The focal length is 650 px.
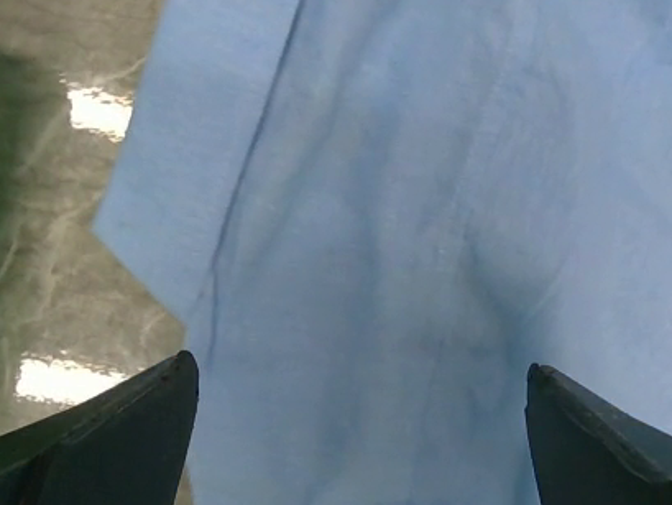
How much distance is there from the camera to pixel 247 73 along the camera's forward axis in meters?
0.233

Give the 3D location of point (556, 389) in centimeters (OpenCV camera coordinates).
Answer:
(4.3, 2.7, 12.2)

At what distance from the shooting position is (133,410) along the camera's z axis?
0.114 m

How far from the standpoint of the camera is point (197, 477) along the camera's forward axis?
23.8 cm

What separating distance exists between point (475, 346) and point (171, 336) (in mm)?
119

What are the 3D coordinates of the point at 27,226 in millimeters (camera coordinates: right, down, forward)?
(-111, -9, 242)

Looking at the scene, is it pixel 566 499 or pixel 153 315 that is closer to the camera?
pixel 566 499

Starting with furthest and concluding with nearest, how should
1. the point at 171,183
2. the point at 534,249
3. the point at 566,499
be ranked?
the point at 534,249
the point at 171,183
the point at 566,499

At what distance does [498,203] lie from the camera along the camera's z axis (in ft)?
0.825

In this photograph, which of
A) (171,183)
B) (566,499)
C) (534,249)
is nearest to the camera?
(566,499)

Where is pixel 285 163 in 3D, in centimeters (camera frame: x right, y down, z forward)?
(-1.8, -3.2, 23.9)

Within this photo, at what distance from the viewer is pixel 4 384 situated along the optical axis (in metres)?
0.244

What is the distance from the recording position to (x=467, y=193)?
250 millimetres

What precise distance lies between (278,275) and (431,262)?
2.32 inches

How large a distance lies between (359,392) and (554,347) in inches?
3.23

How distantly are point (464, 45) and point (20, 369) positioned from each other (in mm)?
207

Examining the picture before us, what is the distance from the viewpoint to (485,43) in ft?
0.823

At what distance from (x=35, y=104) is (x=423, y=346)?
167 millimetres

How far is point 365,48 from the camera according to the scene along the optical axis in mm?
244

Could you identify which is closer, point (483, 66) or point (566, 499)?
point (566, 499)

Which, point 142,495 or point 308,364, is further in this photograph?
point 308,364

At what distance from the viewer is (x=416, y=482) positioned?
0.252 metres
